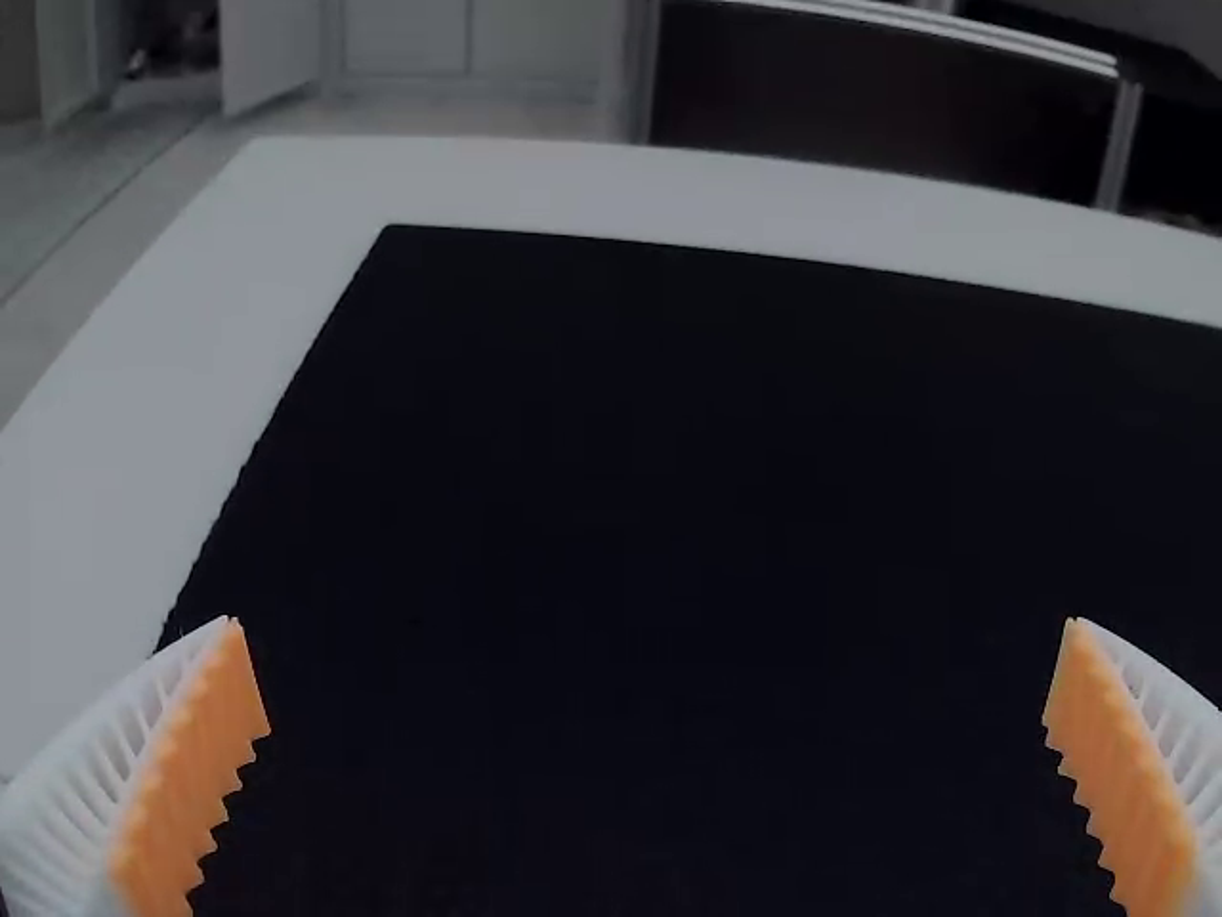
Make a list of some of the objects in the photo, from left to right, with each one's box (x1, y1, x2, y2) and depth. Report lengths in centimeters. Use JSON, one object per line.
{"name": "black mat", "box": [168, 227, 1222, 917], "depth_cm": 49.8}
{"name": "white cabinet", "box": [220, 0, 323, 115], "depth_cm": 295.4}

